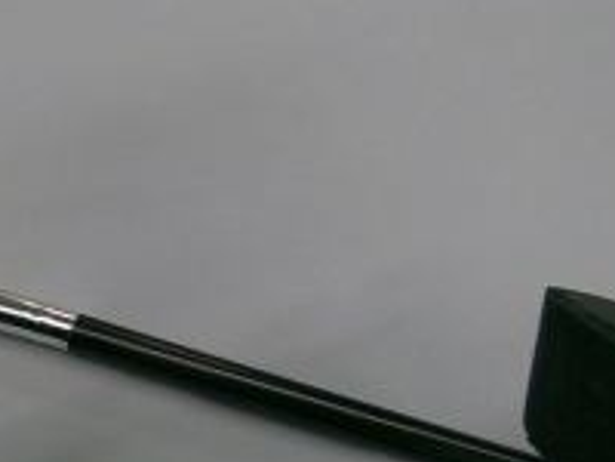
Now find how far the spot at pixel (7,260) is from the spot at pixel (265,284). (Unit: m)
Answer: Approx. 0.053 metres
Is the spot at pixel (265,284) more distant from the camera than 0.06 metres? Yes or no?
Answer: Yes
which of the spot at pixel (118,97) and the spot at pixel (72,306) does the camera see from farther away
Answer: The spot at pixel (118,97)
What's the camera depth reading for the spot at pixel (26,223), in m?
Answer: Approx. 0.134 metres
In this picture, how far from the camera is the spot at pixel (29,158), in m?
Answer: Approx. 0.143 metres
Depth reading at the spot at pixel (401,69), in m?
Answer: Approx. 0.177 metres
